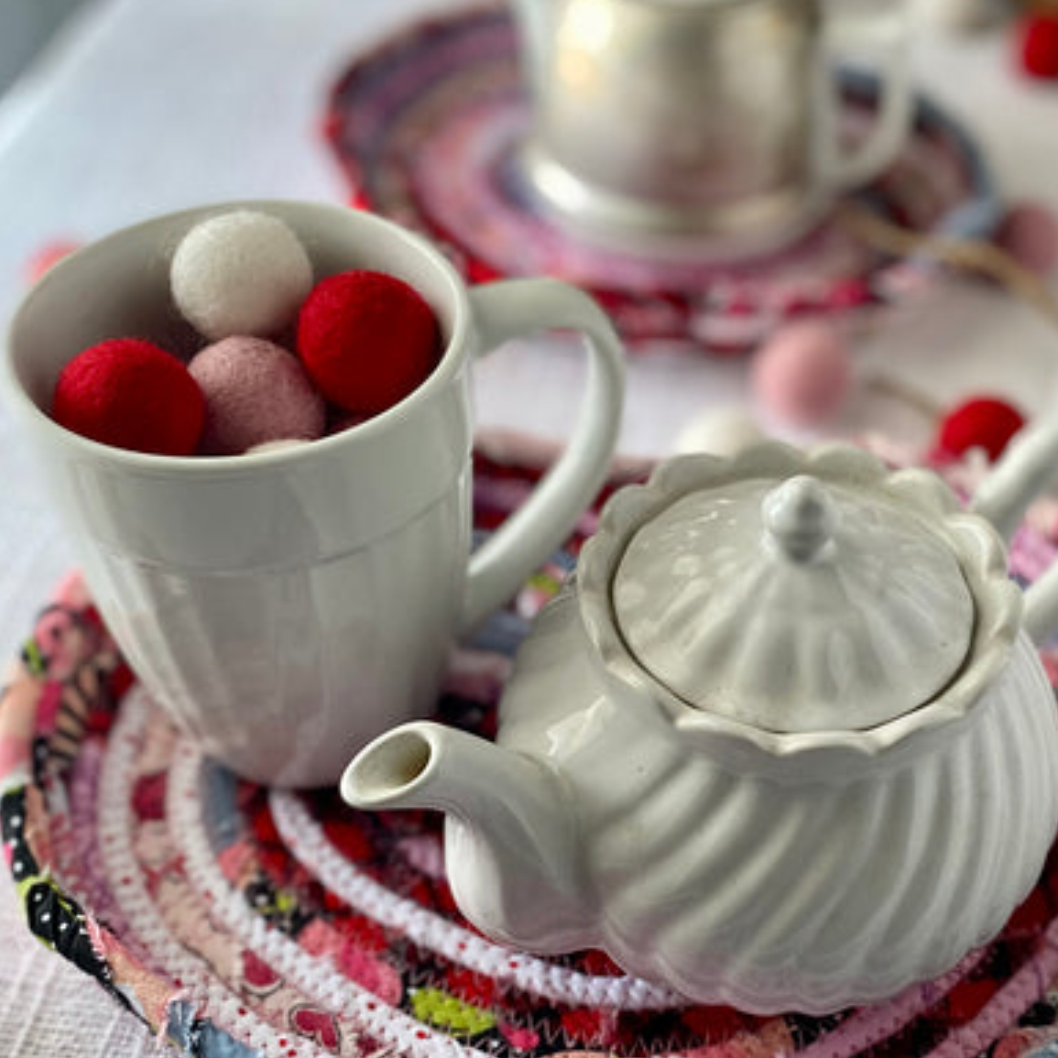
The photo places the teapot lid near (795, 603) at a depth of 460 millimetres.
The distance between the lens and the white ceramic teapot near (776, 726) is 457 millimetres.
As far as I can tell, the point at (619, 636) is 471 millimetres from the camera.
